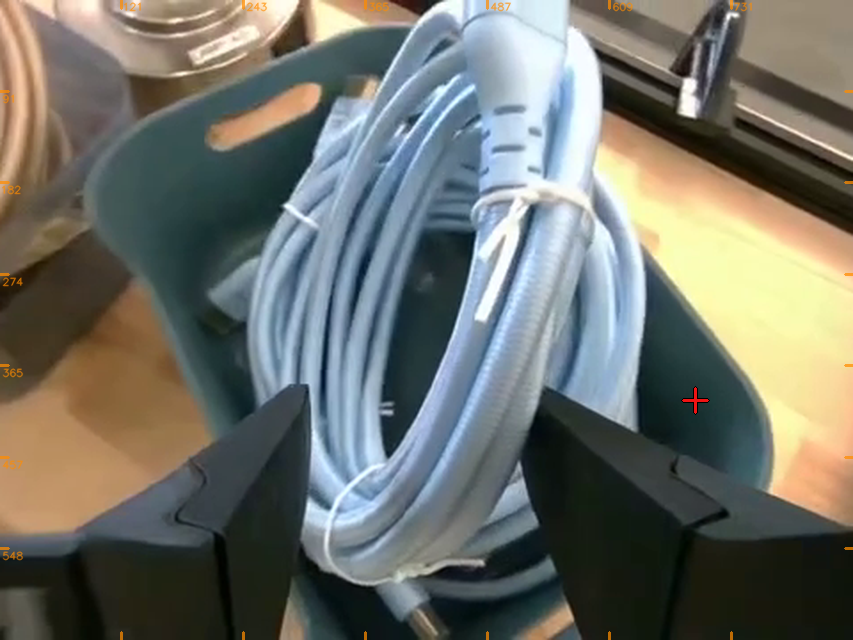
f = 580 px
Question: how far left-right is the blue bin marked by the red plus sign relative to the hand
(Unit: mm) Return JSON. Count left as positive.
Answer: {"left_mm": -94}

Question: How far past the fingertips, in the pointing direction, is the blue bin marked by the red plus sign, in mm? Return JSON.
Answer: {"value_mm": 70}

